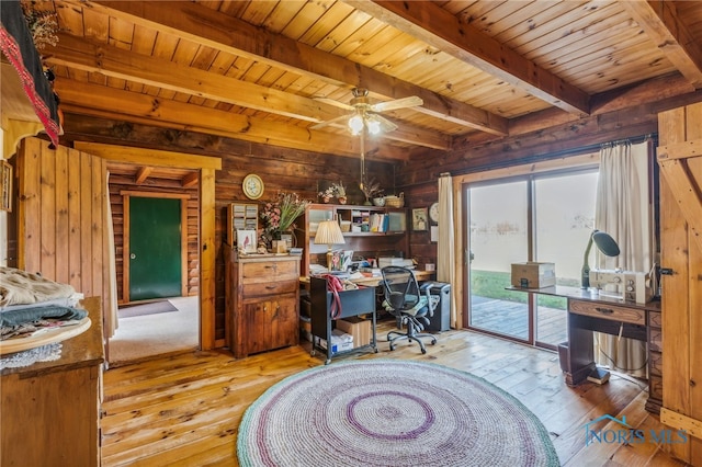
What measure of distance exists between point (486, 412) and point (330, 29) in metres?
2.78

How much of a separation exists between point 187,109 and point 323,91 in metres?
1.40

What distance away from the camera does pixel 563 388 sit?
283cm

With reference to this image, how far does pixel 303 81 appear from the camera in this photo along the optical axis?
115 inches

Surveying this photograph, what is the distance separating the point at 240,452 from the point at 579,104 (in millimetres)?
3776

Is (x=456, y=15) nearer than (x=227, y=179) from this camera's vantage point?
Yes

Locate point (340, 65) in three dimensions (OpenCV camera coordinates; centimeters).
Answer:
(-7, -120, 245)

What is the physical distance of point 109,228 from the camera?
132 inches

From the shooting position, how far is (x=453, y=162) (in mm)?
4629

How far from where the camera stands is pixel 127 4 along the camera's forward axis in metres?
1.72

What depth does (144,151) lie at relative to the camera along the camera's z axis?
3461 millimetres

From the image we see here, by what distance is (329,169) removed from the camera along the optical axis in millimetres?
4723

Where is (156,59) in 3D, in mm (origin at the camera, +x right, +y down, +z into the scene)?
(-1400, -1250, 2471)

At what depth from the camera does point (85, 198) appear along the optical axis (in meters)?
2.98

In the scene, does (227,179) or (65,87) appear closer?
(65,87)

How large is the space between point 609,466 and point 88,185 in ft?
14.0

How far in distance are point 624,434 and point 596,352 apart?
1187mm

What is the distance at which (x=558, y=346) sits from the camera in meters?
3.07

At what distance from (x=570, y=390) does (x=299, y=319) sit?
8.89 feet

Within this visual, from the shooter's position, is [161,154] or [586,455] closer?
[586,455]

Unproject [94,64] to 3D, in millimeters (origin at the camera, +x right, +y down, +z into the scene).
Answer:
(-1672, -1106, 2242)

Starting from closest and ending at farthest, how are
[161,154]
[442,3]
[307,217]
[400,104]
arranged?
[442,3] → [400,104] → [161,154] → [307,217]

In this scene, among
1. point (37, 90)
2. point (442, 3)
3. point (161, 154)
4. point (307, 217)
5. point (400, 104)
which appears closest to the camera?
point (37, 90)
